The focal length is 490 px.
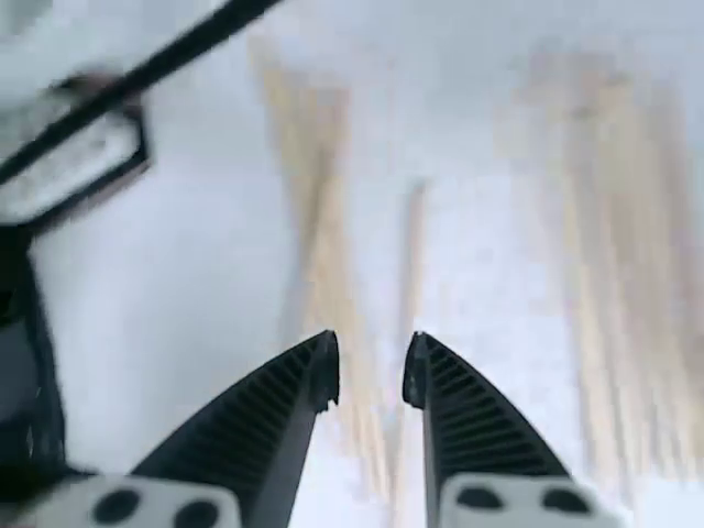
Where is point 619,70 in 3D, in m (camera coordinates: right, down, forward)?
(0.102, -0.078, 0.199)

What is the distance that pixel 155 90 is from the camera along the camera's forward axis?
0.594 ft

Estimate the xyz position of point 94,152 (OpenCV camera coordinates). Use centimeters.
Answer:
(-9.9, -4.1, 18.3)

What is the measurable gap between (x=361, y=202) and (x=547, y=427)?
5.32 inches

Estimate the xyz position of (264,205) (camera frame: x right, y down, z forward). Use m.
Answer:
(-0.039, -0.023, 0.194)

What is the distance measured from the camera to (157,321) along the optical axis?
0.658 ft

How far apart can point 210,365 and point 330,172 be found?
0.310ft

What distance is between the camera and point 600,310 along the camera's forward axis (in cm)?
21.8

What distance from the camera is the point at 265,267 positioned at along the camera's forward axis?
20.0 centimetres

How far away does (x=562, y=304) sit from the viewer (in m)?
0.217

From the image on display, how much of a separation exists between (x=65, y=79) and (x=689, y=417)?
0.979 feet

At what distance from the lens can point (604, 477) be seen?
239 millimetres

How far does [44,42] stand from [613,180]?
8.76 inches

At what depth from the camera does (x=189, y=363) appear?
0.678 ft

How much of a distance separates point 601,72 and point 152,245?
0.622 ft

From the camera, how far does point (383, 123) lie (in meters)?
0.193

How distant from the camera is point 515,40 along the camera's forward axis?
0.193 meters

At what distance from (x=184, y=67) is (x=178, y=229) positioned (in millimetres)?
59
